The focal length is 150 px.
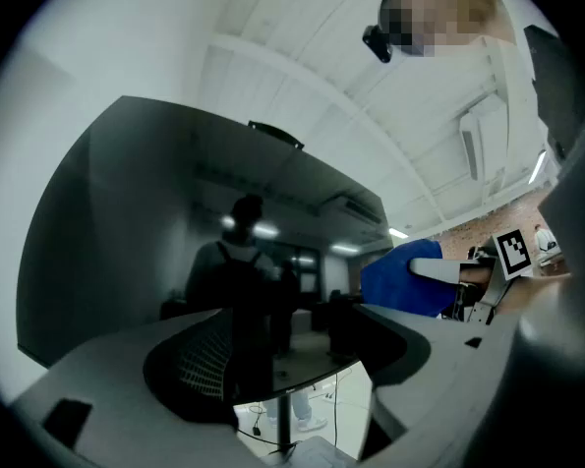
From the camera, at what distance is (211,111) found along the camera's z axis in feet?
4.04

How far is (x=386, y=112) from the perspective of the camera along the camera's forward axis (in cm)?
122.8

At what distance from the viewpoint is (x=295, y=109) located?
1.31m

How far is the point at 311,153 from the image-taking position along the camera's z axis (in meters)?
1.84

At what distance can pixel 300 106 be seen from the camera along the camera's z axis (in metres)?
1.27

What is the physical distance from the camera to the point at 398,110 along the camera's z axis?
46.26 inches

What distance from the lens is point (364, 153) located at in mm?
1804

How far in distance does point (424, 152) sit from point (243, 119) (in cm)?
254.1

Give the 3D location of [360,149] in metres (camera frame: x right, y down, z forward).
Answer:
(0.914, -1.145, 1.752)

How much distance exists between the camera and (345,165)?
2.03 meters

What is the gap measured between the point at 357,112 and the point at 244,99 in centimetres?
120.0

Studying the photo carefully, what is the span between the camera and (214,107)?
119.4 centimetres

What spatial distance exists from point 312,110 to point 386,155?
1.27m

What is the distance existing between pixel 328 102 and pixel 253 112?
2.637 feet

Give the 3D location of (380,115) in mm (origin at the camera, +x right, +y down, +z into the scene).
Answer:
(990, -1362, 1279)

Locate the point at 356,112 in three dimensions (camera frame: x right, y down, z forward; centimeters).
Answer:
(68.9, -133.2, 127.8)

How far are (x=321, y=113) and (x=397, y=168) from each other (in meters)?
1.55
